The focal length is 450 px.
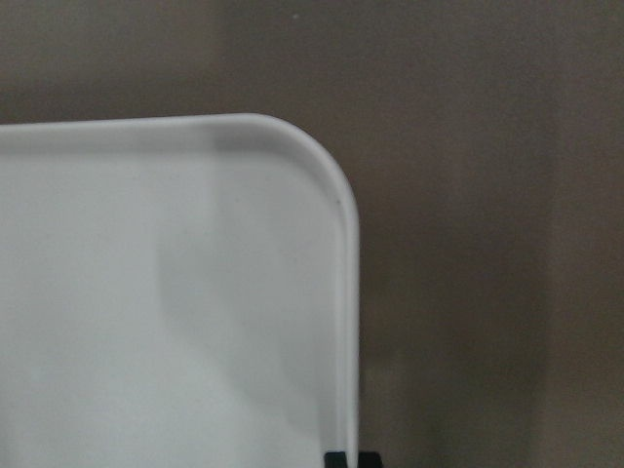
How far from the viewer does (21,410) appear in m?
0.202

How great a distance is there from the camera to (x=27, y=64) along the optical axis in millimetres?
220

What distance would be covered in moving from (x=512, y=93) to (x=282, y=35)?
3.46 inches

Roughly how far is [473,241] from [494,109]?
0.047 meters

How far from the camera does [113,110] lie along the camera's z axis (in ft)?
0.684

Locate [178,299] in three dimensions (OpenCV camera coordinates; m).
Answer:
(-0.054, 0.027, 0.181)

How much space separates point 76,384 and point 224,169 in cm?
11.5

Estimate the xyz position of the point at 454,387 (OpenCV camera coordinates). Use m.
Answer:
(0.056, 0.061, 0.177)

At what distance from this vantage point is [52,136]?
0.197 metres

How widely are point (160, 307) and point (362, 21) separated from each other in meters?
0.135

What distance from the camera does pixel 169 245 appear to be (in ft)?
0.596

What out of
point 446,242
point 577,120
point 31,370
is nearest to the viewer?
point 577,120

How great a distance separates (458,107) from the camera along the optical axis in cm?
15.9

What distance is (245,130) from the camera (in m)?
0.172

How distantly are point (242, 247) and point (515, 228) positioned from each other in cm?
10.1

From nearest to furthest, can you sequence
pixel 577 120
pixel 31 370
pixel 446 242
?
pixel 577 120, pixel 446 242, pixel 31 370

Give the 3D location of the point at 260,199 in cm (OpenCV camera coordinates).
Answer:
(-2.0, -1.3, 17.3)

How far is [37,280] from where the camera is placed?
197 millimetres

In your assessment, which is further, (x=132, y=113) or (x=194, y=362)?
(x=132, y=113)

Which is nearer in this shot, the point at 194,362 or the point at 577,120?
the point at 577,120

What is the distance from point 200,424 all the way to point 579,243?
159 mm

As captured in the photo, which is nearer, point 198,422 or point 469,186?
point 469,186

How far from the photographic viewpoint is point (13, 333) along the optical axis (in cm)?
20.0
